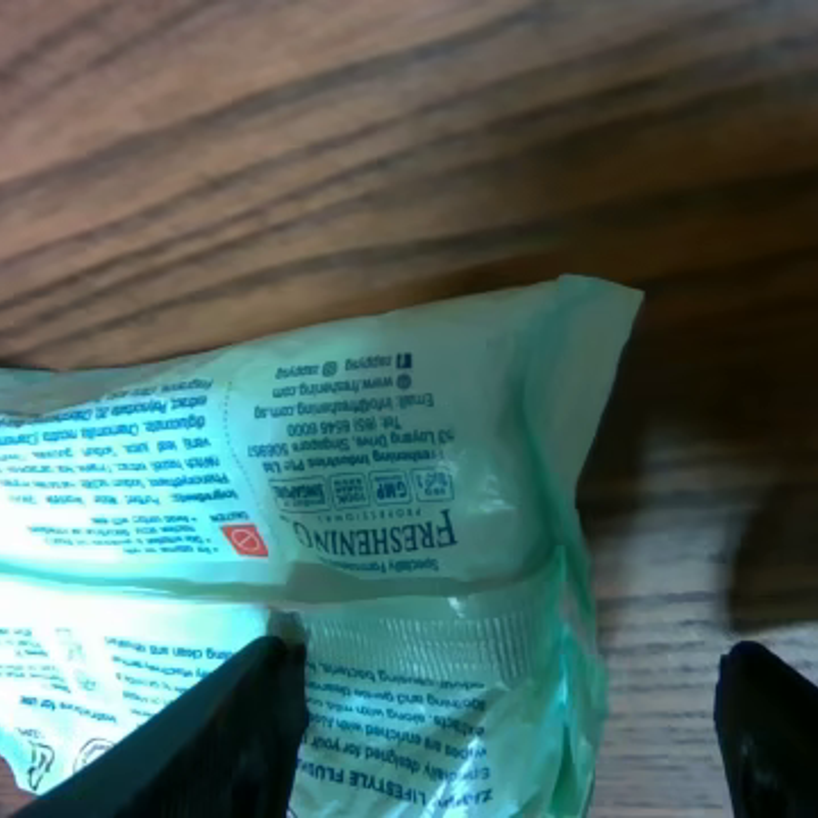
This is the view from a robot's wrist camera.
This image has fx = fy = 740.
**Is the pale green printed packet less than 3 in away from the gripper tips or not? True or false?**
true

